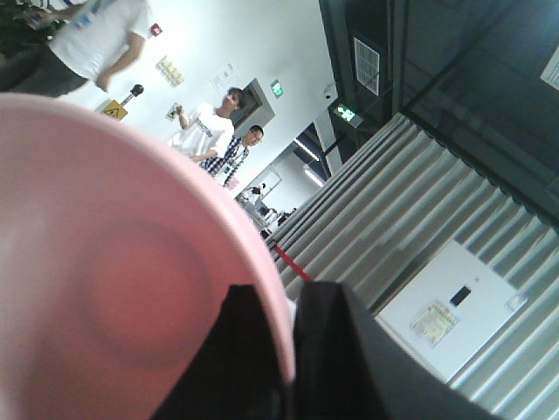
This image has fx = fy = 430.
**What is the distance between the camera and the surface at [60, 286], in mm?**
~149 mm

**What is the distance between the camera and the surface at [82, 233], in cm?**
~14.7 cm

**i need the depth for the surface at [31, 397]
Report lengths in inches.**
~5.7 in

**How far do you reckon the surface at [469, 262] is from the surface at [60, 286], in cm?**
~321.1 cm

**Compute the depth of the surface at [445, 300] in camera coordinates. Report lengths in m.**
~2.898 m

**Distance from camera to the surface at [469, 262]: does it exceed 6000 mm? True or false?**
false

